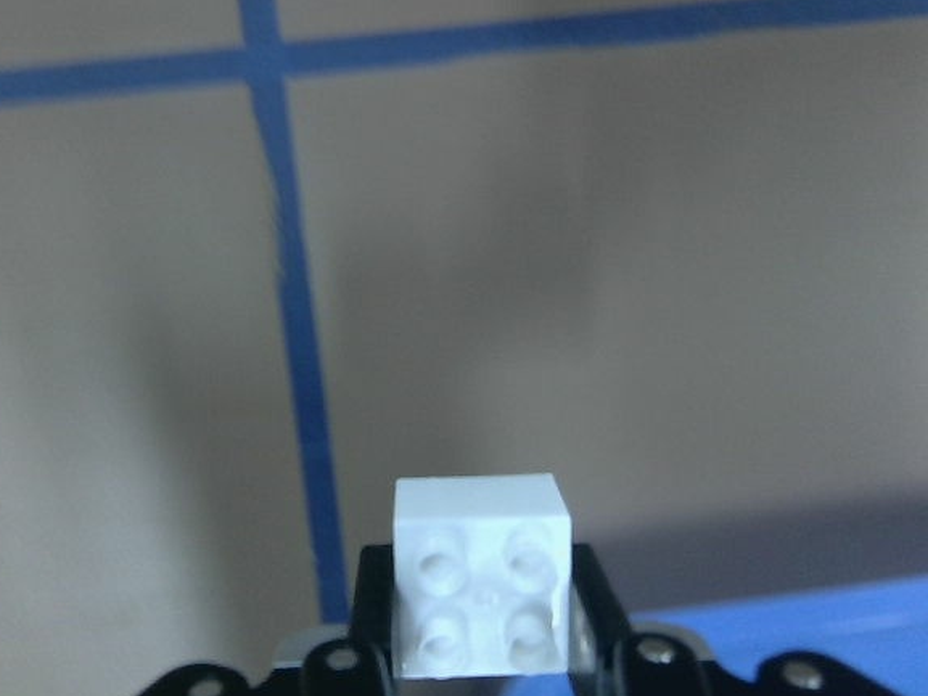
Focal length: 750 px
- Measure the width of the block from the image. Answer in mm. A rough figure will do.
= 32
